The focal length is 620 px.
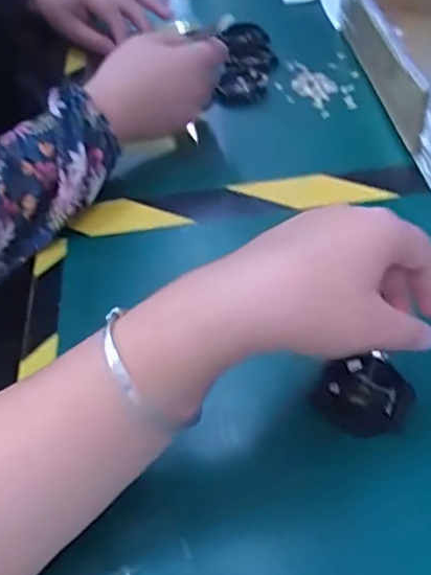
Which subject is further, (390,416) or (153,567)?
(390,416)

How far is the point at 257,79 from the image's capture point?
1.990ft

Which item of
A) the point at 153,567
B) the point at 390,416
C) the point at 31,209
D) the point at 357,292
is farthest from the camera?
the point at 31,209

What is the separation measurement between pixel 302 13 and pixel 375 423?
1.967 feet

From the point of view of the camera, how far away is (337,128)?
559 mm

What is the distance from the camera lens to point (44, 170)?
1.469 feet

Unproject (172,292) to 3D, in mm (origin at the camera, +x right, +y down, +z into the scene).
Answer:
(-19, 2, 274)

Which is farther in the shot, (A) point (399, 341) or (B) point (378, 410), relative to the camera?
(B) point (378, 410)

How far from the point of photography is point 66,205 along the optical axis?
1.484ft

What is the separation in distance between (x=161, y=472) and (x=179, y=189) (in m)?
0.250

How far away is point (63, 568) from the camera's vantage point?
0.960 ft

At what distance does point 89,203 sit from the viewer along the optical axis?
1.579 ft

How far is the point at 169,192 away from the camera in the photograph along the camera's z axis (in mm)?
508

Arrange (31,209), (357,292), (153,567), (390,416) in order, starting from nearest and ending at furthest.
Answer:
(357,292), (153,567), (390,416), (31,209)

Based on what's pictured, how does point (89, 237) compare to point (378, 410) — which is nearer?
point (378, 410)

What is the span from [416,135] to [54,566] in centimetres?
39.4

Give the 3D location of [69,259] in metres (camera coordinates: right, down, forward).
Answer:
(-0.106, -0.020, 0.457)

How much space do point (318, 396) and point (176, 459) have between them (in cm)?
8.8

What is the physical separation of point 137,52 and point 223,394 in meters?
0.302

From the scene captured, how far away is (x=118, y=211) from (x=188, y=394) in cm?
24.9

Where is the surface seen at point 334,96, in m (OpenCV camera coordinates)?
(0.115, -0.185, 0.592)

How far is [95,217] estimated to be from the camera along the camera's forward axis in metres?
0.487

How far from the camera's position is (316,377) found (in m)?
0.359
